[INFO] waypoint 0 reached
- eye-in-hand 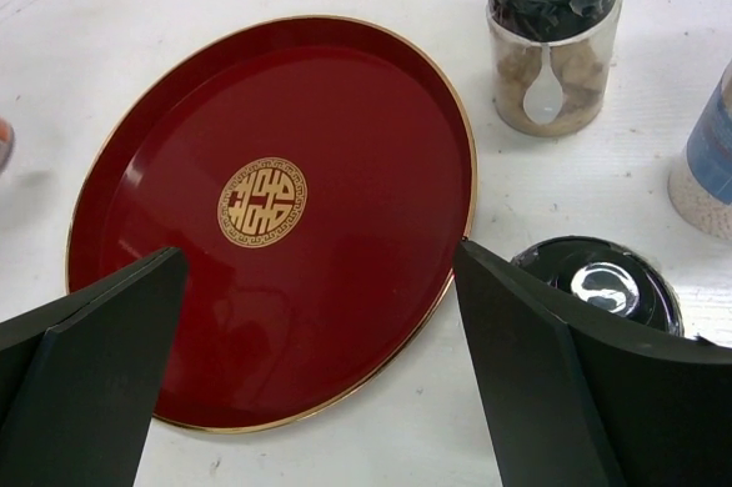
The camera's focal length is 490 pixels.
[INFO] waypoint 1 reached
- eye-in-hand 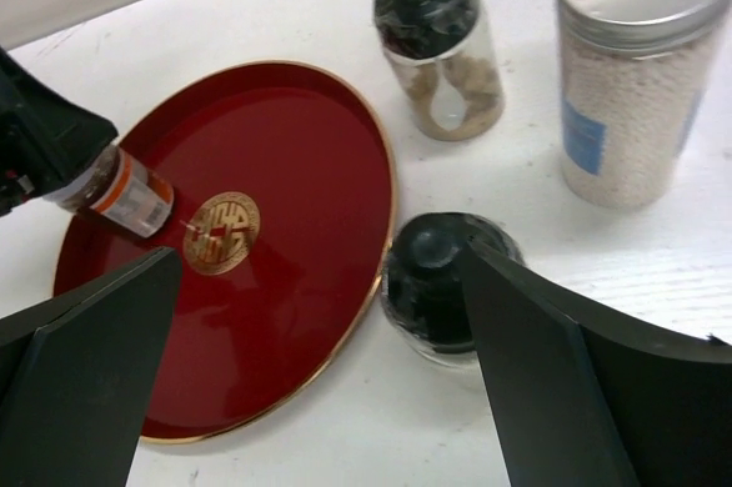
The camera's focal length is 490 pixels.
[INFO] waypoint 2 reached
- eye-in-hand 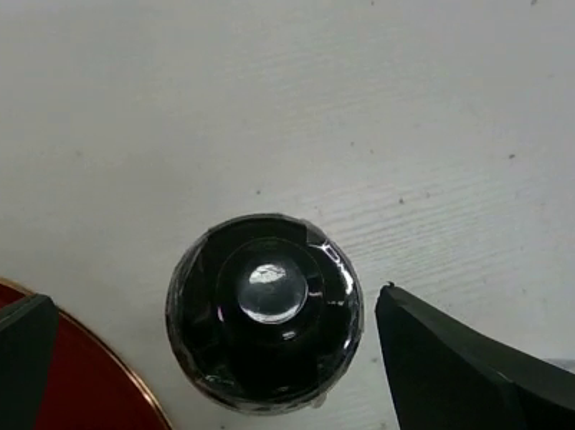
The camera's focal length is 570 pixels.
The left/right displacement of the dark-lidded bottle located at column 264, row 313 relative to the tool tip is 0.5 inches to the right.
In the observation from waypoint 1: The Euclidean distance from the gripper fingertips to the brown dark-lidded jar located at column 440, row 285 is 1.9 inches.
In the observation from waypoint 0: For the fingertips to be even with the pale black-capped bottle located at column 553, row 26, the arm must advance 4.8 inches.
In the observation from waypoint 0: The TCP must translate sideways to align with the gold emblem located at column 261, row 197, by 1.8 inches to the left.
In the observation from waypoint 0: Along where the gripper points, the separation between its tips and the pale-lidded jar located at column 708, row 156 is 2.6 inches.
